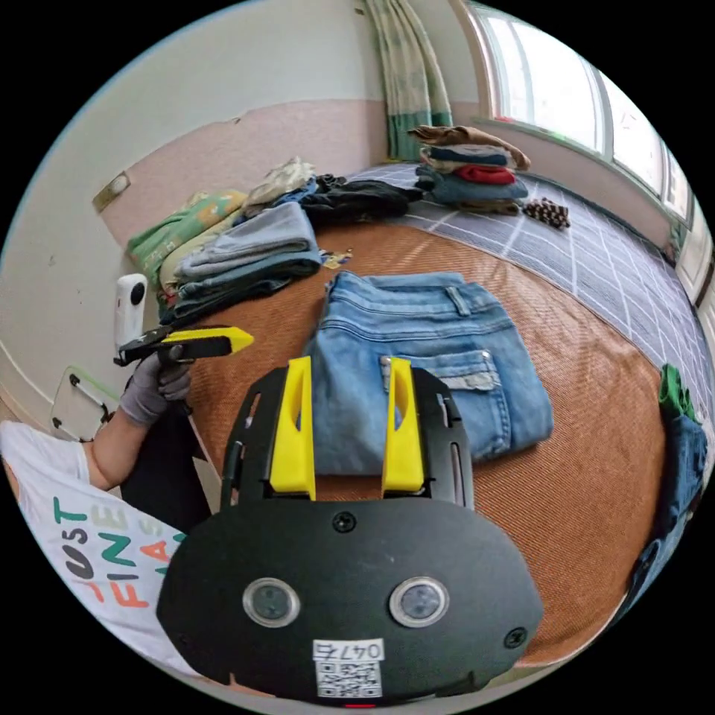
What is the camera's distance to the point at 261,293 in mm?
624

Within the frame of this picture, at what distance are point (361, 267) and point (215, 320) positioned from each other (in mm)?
517

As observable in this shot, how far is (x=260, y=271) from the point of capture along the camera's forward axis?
1.897ft

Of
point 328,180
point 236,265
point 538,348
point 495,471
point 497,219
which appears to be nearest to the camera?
point 495,471

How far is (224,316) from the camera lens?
604 mm

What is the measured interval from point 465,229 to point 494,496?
88.9 centimetres

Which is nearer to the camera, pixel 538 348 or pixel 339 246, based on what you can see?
pixel 538 348

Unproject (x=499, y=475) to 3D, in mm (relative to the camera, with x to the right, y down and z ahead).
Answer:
(238, 187, 285)

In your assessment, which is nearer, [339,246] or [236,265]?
[236,265]

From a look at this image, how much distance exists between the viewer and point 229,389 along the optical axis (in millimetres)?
456

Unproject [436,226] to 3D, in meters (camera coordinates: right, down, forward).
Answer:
(0.305, -0.552, 0.701)

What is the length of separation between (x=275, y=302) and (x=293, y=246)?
20.0cm

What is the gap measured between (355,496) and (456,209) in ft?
3.809

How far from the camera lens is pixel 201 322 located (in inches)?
24.37

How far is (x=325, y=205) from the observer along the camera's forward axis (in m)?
0.745

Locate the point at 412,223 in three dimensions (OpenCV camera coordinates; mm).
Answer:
(214, -576, 729)

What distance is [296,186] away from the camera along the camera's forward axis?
2.356 ft

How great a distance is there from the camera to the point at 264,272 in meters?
0.587

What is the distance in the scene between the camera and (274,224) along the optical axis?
63.3 centimetres

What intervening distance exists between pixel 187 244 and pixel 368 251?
3.190 ft

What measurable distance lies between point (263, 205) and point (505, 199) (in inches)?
45.75

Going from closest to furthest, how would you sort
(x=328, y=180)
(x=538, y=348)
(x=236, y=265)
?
1. (x=538, y=348)
2. (x=236, y=265)
3. (x=328, y=180)

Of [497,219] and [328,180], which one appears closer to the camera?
[497,219]
